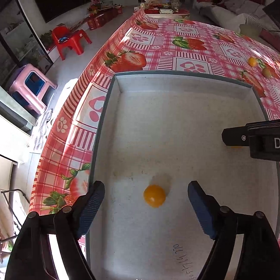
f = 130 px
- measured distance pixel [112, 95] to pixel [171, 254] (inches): 7.7
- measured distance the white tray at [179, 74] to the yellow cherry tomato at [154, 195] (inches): 5.9
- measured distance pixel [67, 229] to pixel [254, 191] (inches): 7.5
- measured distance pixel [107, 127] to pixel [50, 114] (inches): 45.9
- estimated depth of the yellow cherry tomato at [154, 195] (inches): 4.4
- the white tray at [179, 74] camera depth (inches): 6.2
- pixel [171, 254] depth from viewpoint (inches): 3.9
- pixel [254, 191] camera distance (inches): 4.3
